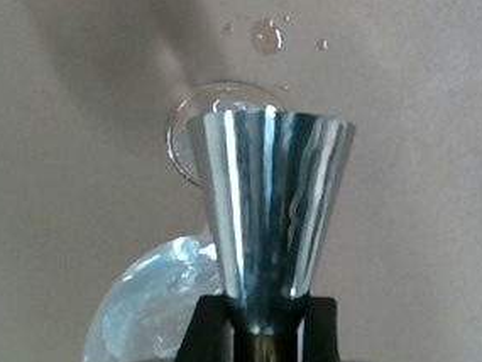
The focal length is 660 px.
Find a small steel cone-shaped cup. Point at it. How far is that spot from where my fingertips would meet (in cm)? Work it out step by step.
Where the fingertips would meet: pixel (265, 361), depth ≈ 16.4 cm
Small steel cone-shaped cup: pixel (269, 161), depth ≈ 14.5 cm
Ahead = object depth - fingertip depth = 14.5 - 16.4 = -1.9 cm
Right of the fingertips ≈ 0.2 cm
Down from the fingertips ≈ -5.2 cm
Straight-line distance = √(ahead² + right² + down²) = √((-1.9)² + 0.2² + (-5.2)²) = 5.5 cm
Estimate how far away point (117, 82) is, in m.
0.331
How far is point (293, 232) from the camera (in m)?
0.147
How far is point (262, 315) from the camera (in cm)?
14.6
